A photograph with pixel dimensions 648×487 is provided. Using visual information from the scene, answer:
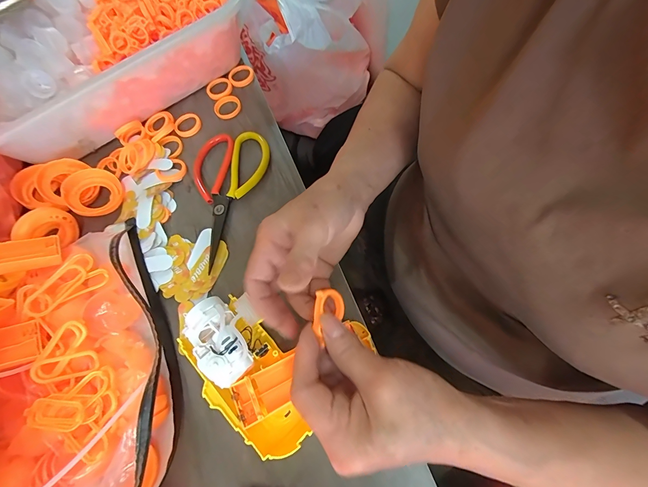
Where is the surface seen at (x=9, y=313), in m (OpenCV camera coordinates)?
(-0.279, 0.062, 0.270)

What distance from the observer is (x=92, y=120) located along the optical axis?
0.36 meters

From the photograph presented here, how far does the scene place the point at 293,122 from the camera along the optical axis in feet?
2.24

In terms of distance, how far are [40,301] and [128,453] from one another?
0.16 metres

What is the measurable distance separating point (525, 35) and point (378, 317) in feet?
1.35

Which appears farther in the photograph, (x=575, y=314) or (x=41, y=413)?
(x=41, y=413)

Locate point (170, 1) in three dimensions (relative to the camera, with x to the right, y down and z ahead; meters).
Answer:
(-0.190, -0.300, 0.377)

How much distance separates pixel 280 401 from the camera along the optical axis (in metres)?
0.25

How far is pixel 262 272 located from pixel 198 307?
0.256ft

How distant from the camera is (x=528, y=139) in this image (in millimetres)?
176

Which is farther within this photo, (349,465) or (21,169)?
(21,169)

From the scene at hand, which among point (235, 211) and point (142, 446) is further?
point (235, 211)

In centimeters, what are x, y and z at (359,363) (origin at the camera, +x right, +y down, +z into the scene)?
(2.1, 7.0, 17.6)

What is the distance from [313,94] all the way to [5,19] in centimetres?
42.3

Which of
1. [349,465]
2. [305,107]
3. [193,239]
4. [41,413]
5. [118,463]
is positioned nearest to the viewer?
[349,465]

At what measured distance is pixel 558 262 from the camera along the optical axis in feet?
0.57

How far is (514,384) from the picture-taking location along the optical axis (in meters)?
0.31

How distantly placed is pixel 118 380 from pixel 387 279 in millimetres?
326

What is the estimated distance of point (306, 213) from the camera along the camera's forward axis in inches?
8.66

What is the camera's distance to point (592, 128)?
0.15 m

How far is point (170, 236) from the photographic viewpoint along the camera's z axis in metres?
0.34

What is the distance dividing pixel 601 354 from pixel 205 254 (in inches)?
12.82

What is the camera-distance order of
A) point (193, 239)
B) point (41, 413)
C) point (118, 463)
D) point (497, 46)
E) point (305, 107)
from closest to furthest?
point (497, 46), point (118, 463), point (41, 413), point (193, 239), point (305, 107)
